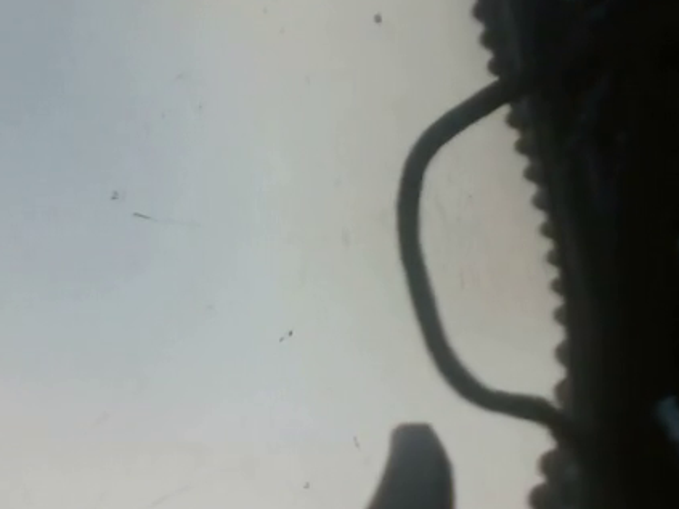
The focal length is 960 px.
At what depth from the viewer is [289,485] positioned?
13.26 inches

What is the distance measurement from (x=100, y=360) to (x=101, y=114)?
0.292 ft

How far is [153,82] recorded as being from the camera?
1.178ft

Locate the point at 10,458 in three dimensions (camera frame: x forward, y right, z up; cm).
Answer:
(32.0, -10.9, -6.8)

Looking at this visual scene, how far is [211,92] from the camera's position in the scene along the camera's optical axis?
36.3 cm

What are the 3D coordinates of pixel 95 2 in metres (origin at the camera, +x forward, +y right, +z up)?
(0.360, -0.089, 0.091)

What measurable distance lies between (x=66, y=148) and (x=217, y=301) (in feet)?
0.25

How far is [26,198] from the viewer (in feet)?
1.12

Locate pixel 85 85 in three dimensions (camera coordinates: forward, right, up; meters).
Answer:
(0.353, -0.091, 0.060)

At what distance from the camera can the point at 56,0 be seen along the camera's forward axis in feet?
1.17

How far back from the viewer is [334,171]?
366 mm

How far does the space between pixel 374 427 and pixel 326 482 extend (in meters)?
0.03

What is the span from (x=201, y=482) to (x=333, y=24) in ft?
0.59

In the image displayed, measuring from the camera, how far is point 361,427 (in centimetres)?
34.7

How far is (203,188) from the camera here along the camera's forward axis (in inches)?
13.94

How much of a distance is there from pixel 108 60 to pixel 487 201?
15.1 centimetres

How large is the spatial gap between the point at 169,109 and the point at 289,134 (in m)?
0.04

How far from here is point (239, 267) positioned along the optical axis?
1.149ft
